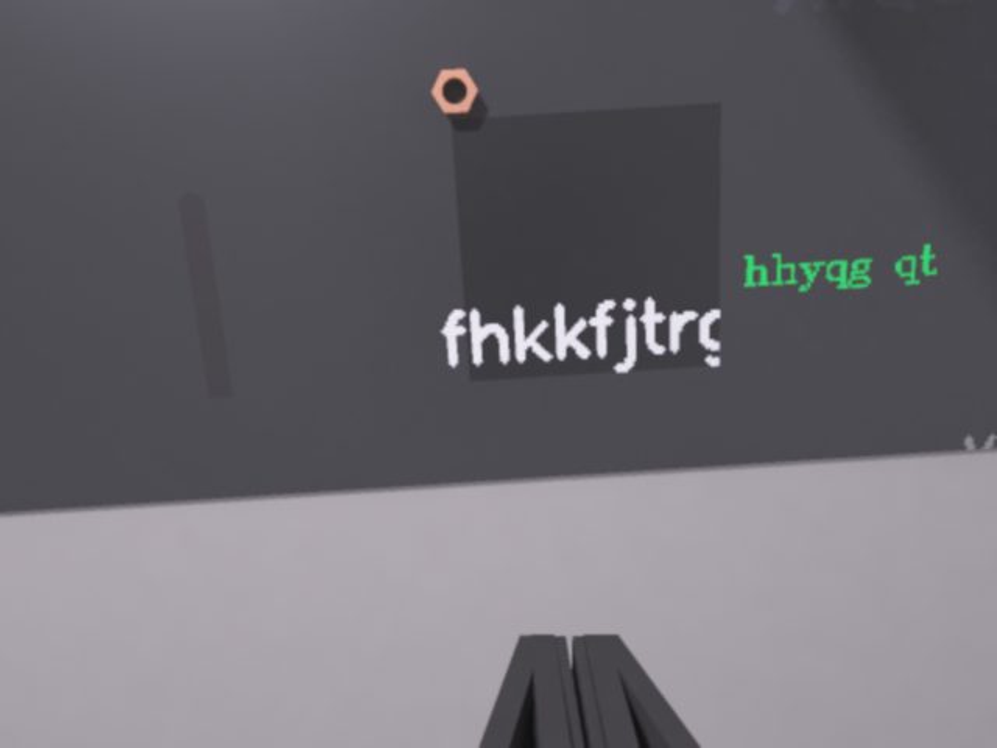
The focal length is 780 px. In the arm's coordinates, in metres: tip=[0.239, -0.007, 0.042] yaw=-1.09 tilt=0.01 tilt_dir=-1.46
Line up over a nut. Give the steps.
Nut: pixel (444, 81)
Going straight down, the gripper lands at: (525, 425)
Error right in the image ~ -0.020 m
Error up in the image ~ 0.088 m
Image right, in the arm's axes = (cos(yaw), sin(yaw)) = (cos(-1.09), sin(-1.09)) = (0.462, -0.887)
Image up, in the arm's axes = (-sin(yaw), cos(yaw)) = (0.887, 0.462)
Move = error right * image right + error up * image up = -0.020 * (0.462, -0.887) + 0.088 * (0.887, 0.462) = (0.069, 0.058) m
Goal = tip + move = (0.239, -0.007) + (0.069, 0.058) = (0.308, 0.051) m
Distance to move = sqrt(0.069**2 + 0.058**2) = 0.090 m
Lined up to begin with (within 0.02 m)? 0.090 >= 0.02, so no
